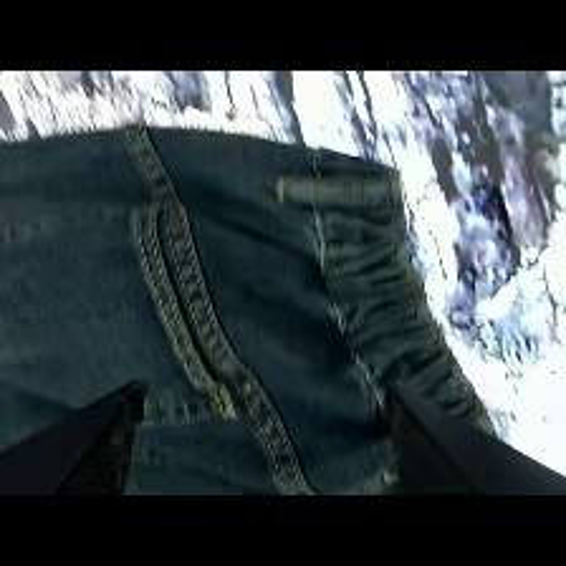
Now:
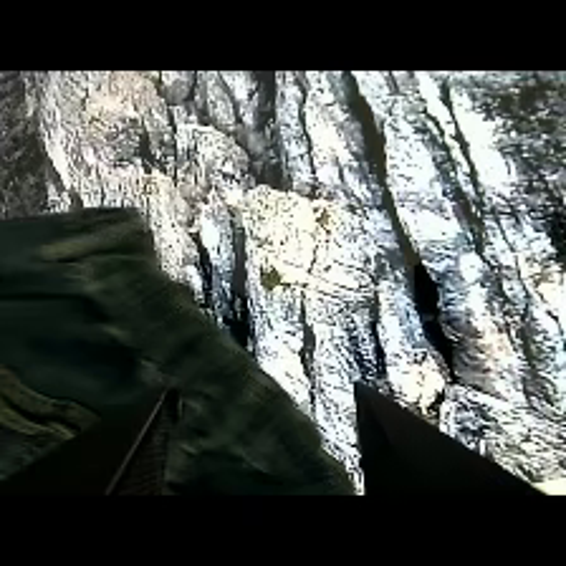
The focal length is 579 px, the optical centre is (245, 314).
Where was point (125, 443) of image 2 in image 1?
on the gripper
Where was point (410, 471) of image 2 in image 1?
on the gripper
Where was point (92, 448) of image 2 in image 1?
on the gripper
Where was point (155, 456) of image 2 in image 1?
on the gripper
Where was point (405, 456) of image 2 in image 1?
on the gripper
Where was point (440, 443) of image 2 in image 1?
on the gripper
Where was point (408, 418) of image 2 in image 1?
on the gripper
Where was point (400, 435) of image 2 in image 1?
on the gripper
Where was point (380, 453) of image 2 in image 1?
on the gripper
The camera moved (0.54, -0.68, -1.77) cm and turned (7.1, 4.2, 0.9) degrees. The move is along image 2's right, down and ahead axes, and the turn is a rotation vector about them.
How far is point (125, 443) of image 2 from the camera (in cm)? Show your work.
Same point in image 1: it moves with the camera, so can't triangulate
Estimated depth ≈ 14.0 cm
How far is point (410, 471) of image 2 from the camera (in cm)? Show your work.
Same point in image 1: it moves with the camera, so can't triangulate
Estimated depth ≈ 14.4 cm
